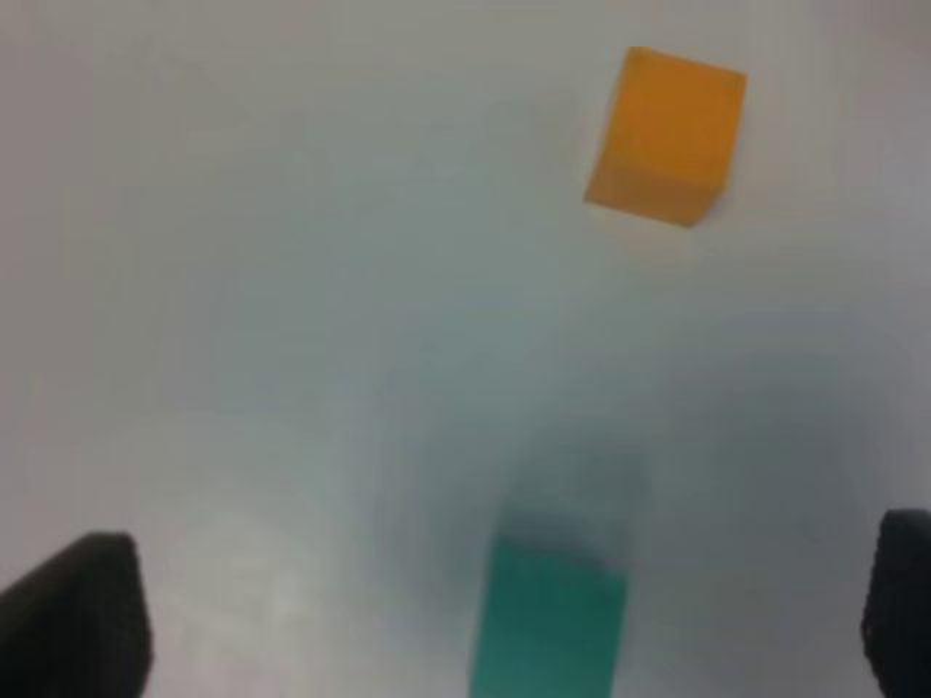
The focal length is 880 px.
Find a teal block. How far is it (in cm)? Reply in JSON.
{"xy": [553, 618], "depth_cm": 26.0}
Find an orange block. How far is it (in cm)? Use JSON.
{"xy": [669, 134], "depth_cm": 28.4}
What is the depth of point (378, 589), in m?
0.297
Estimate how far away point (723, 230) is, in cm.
32.2
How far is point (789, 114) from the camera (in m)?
0.331
